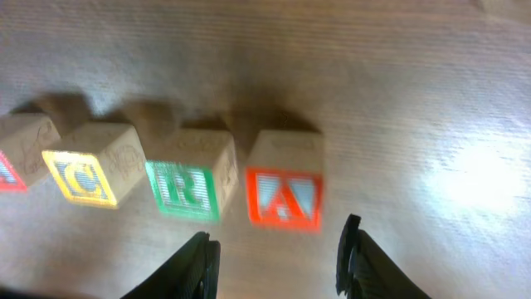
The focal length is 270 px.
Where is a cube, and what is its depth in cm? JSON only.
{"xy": [94, 161], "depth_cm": 11.8}
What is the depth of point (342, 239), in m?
0.088
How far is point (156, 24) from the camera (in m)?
0.110
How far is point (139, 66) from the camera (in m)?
0.122
